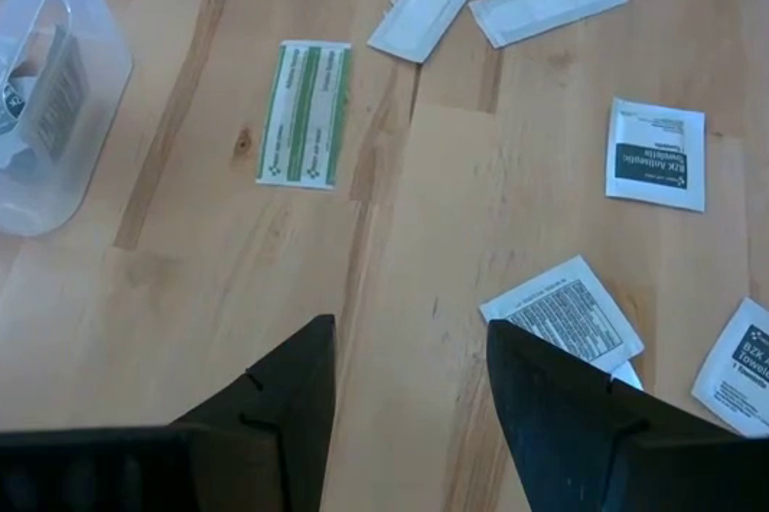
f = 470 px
Input: If you spun the picture half a turn, which of the printed packet near x=566, y=313 or the square dark-patched packet near x=658, y=155 would sit lower in the frame?
Output: The square dark-patched packet.
Input: Pushing a blind up over this picture from the bottom, which disappears first: the green-striped strip or the printed packet near x=566, y=313?
Output: The printed packet.
Input: Suppose the printed packet near x=566, y=313 leans over sideways onto the green-striped strip. Which side of the printed packet near x=566, y=313 should be propped, right or left, camera's view?
Output: Left.
Input: Would it be wrong to say the square dark-patched packet near x=658, y=155 is in the left half of the picture?
Output: Yes.
